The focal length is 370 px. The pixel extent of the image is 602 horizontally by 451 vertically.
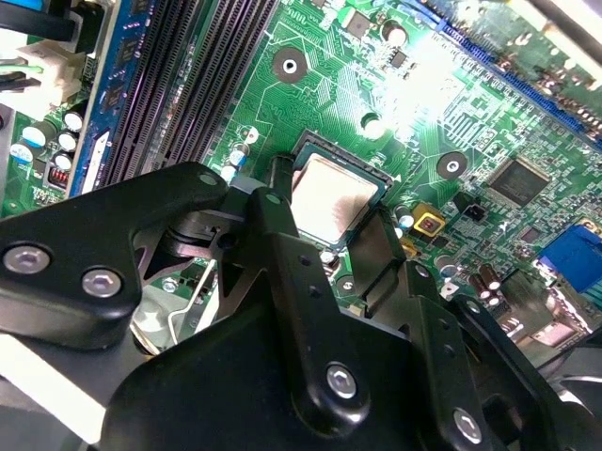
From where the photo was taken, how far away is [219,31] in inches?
4.74

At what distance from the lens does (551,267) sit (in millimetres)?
171

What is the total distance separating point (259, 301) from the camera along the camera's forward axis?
0.083 meters

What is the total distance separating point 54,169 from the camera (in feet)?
0.466

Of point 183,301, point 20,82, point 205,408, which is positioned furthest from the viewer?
point 183,301

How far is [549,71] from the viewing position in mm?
80

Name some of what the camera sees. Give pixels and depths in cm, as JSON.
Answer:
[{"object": "cpu", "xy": [336, 193], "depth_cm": 15.0}]

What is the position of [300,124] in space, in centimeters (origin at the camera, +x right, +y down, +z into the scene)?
(0.0, -3.7, 14.0)

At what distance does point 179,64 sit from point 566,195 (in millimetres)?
164

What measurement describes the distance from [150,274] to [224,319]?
0.042 metres

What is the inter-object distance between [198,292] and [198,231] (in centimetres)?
7.2

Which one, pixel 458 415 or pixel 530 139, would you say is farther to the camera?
pixel 530 139

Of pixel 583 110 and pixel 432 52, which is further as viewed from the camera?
pixel 432 52

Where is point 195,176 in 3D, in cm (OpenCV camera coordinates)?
(-3.0, -1.3, 10.6)

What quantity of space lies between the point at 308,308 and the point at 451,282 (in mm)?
134

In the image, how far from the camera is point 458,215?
16.3 centimetres

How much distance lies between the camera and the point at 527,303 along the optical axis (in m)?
0.168

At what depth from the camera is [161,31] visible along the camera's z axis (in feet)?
0.387
